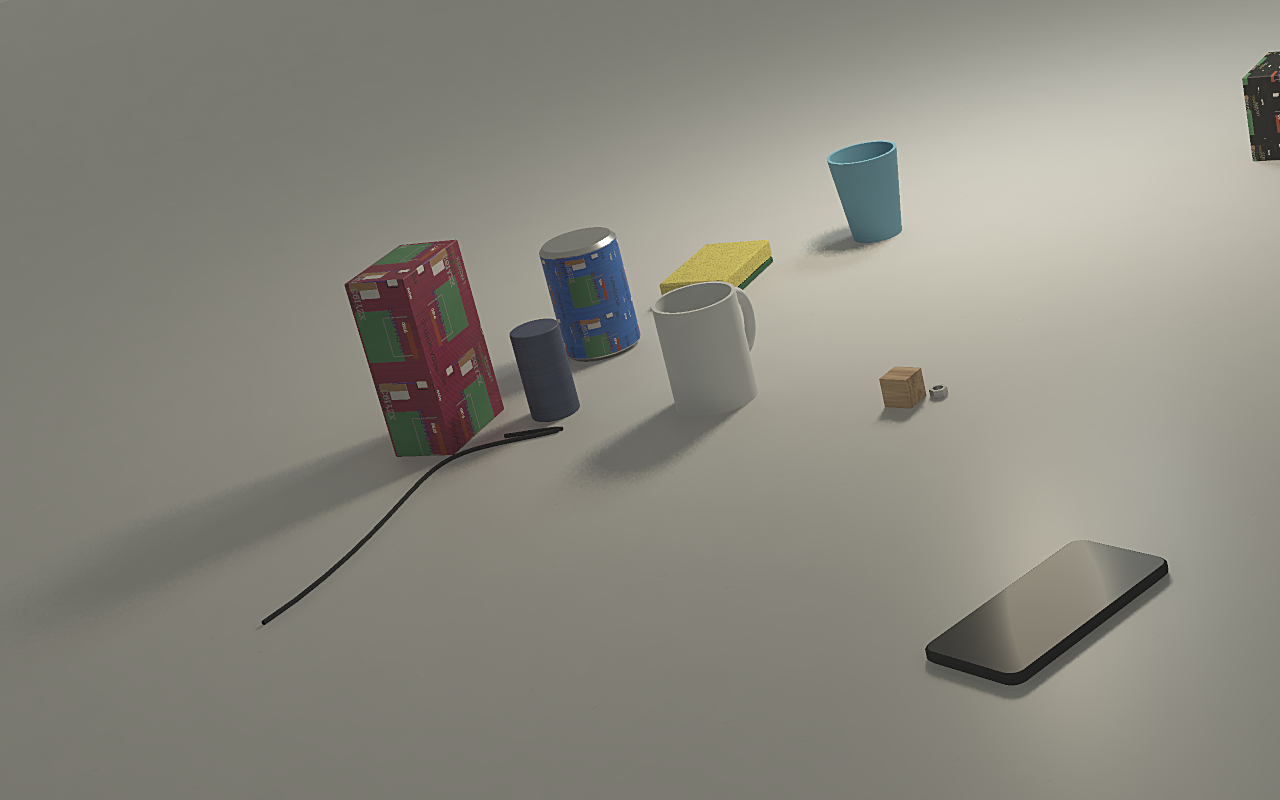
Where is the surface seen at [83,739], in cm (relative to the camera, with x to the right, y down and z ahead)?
(-39.0, 23.8, 142.8)

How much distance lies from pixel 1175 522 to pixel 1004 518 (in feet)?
0.39

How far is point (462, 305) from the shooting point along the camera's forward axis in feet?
5.88

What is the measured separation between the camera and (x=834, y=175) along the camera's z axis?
6.660ft

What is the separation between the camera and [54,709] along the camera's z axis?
1484 mm

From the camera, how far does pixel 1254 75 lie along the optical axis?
6.457 feet

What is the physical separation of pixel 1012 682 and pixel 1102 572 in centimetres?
12.7

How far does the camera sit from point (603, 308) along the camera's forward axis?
6.194 feet

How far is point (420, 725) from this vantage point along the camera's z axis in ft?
4.37

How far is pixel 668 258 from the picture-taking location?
215.5 centimetres

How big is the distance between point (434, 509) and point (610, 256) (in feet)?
1.12

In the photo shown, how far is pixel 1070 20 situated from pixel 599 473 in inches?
53.33

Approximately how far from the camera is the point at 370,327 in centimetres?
174.8

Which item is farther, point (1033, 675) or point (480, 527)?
point (480, 527)

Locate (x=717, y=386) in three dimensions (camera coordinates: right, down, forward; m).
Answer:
(0.065, -0.011, 1.705)

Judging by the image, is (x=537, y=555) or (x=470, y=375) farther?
(x=470, y=375)

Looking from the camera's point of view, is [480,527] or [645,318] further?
[645,318]
